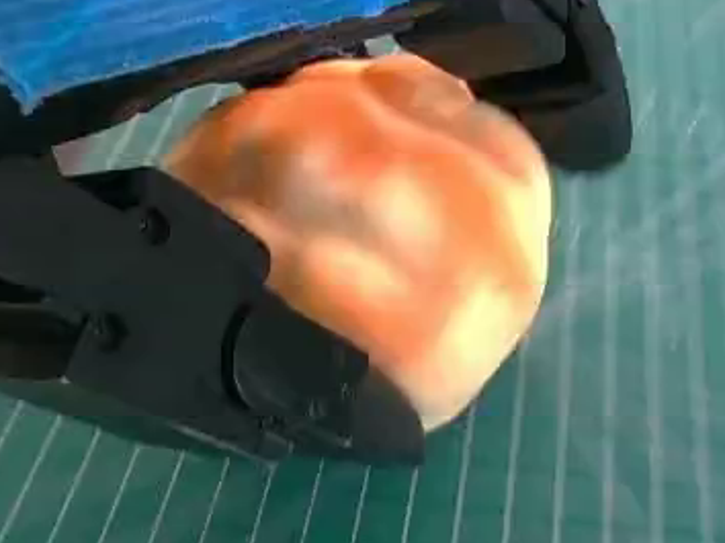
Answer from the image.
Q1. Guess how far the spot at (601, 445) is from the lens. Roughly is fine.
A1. The estimated depth of the spot at (601, 445) from the camera is 15 cm.

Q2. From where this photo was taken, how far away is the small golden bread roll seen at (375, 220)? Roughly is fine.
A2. Along the camera's viewing axis, the small golden bread roll seen at (375, 220) is 12 cm out.

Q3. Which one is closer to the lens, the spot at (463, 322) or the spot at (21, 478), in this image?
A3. Of the spot at (463, 322) and the spot at (21, 478), the one in front from the camera's view is the spot at (463, 322).

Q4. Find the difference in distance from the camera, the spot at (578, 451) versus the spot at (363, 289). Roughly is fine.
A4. From the viewpoint, the spot at (578, 451) is farther than the spot at (363, 289) by approximately 3 cm.

